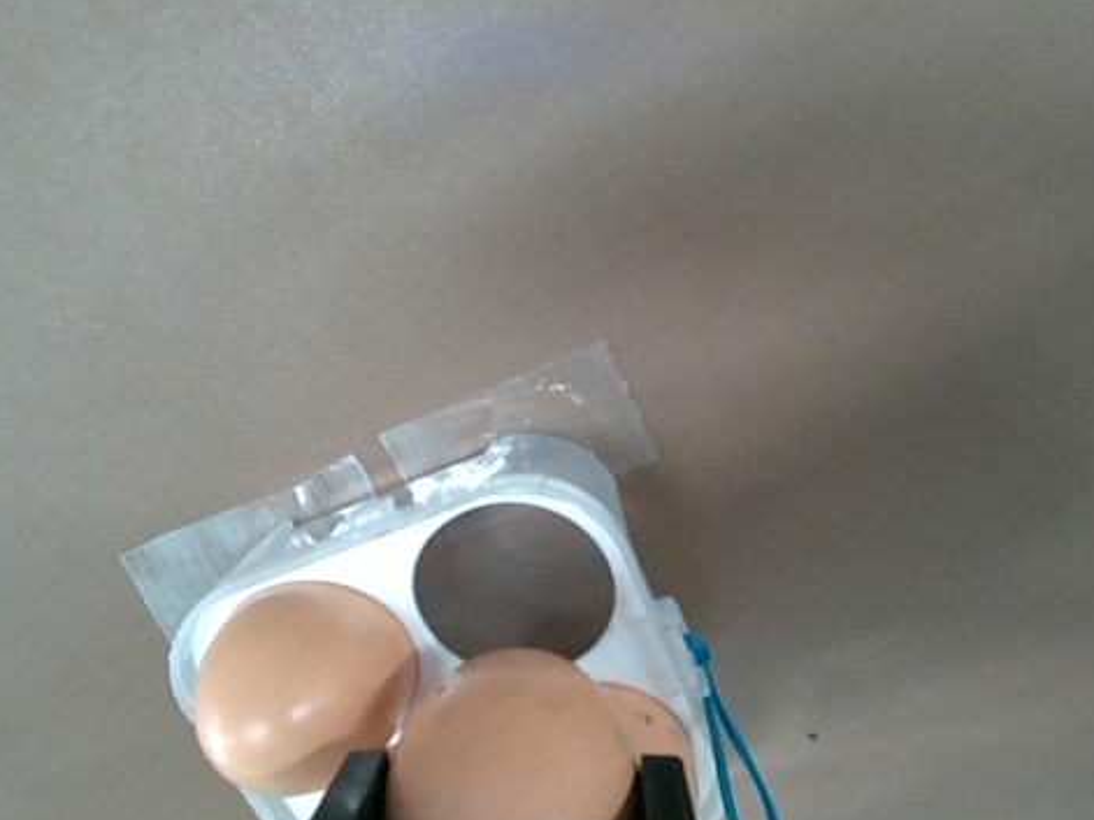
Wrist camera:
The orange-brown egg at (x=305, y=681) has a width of 4.1cm.
